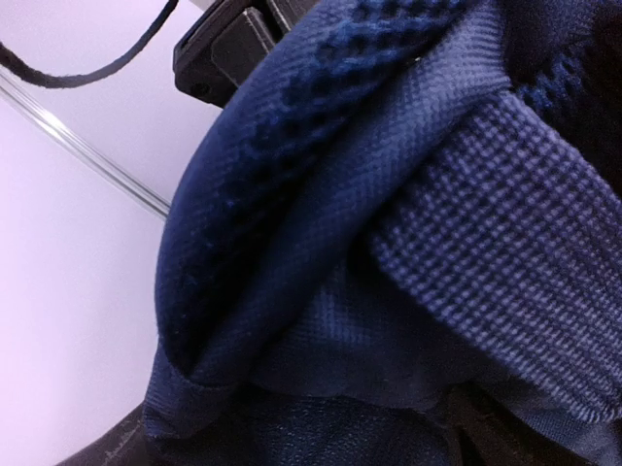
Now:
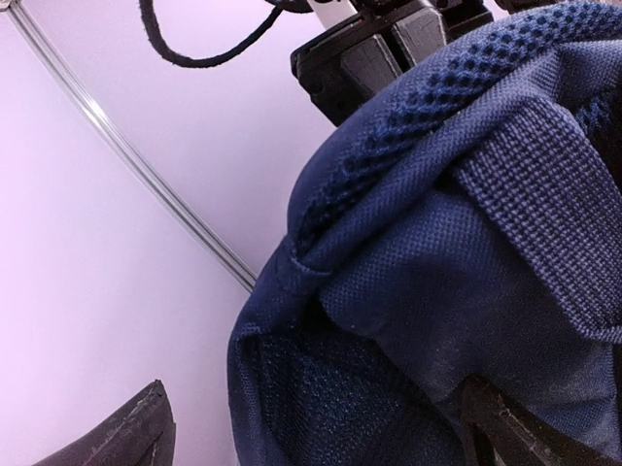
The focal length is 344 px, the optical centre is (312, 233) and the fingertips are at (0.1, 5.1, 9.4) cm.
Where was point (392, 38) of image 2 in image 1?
[266, 8]
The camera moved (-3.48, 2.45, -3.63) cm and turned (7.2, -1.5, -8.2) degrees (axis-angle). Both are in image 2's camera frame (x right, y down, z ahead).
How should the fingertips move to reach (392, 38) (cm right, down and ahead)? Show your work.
In image 1: (266, 8)
Lens distortion: too large to triangulate
Estimated depth ≈ 12.2 cm
Right of the camera ≈ 3.3 cm
Down from the camera ≈ -8.0 cm
Offset = (right, down, depth) − fingertips = (3.3, -8.0, 12.2) − (0.1, 5.1, 9.4) = (3.2, -13.1, 2.8) cm
Would the fingertips close on that exact spot? no
